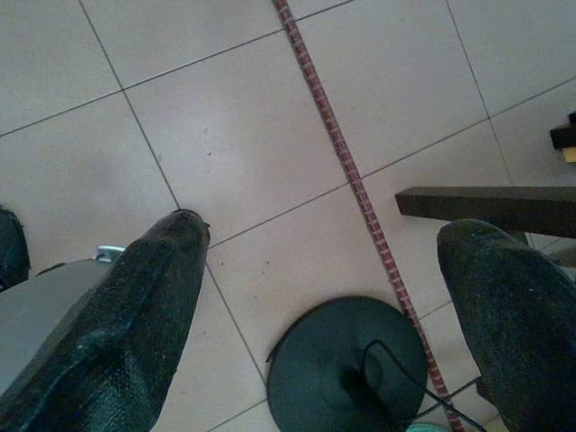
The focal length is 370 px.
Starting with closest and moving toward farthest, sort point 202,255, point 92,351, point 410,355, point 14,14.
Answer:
point 92,351 → point 202,255 → point 14,14 → point 410,355

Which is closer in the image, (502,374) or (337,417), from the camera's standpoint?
(502,374)

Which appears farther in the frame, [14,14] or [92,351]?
[14,14]

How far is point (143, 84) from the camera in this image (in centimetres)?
60.7

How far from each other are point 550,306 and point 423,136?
72.9 centimetres

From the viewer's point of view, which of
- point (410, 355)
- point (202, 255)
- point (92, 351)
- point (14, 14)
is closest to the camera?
point (92, 351)

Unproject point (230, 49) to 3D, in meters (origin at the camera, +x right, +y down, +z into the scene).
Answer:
(-0.103, -0.286, 0.641)

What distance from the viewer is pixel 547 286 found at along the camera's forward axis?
6.5 cm

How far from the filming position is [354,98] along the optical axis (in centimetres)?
69.3

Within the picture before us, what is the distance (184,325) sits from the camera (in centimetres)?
7.4

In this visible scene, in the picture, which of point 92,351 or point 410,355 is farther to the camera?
point 410,355

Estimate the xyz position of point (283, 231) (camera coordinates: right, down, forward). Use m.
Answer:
(-0.011, 0.038, 0.680)

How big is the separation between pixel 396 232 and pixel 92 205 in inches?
22.01

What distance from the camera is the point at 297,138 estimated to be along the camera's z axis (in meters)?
0.679

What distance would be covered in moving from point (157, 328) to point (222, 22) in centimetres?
67.8

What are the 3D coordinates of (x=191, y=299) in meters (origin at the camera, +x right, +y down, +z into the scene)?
(-0.021, 0.019, 0.078)

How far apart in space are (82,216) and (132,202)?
8.0cm

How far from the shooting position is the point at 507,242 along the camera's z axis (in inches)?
3.08

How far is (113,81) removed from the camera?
0.600 metres

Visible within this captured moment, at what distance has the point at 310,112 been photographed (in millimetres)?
679

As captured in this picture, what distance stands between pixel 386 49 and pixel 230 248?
1.601 ft

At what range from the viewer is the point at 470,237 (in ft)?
0.284

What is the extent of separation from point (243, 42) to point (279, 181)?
0.838 ft
